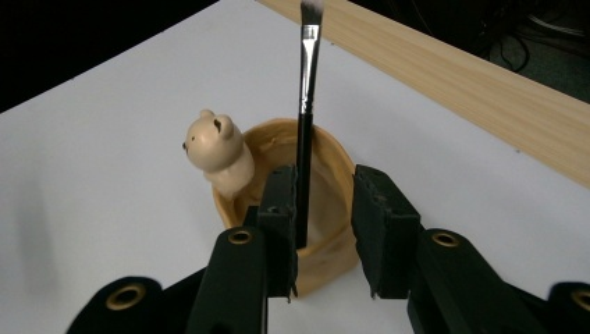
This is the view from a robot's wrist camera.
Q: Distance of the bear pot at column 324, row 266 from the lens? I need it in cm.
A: 13.6 cm.
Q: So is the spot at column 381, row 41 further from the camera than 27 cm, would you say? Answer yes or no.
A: Yes.
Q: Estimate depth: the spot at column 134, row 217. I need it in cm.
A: Looks like 23.9 cm.
